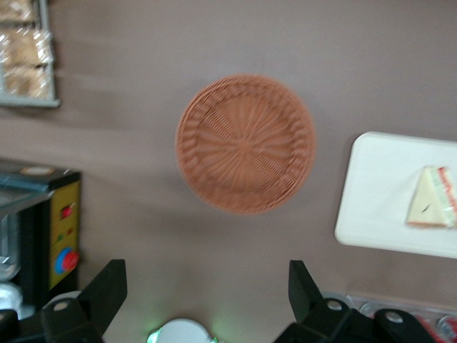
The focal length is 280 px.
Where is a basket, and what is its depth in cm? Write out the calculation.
Position in the image: (246, 136)
Edges: (204, 200), (287, 89)
Apparent size = sqrt((287 - 204)^2 + (200 - 89)^2) = 139 px
True size ≈ 29.0 cm
Distance from the camera = focal length * true size / apparent size = 280 * 29.0 / 139 = 58.4 cm
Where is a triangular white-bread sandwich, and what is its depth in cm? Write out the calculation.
Position in the image: (433, 204)
Edges: (432, 166), (432, 227)
Apparent size = 227 - 166 = 61 px
True size ≈ 14.7 cm
Distance from the camera = focal length * true size / apparent size = 280 * 14.7 / 61 = 67.5 cm
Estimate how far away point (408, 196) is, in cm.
63.7
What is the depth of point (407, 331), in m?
0.089
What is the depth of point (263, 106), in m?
0.603
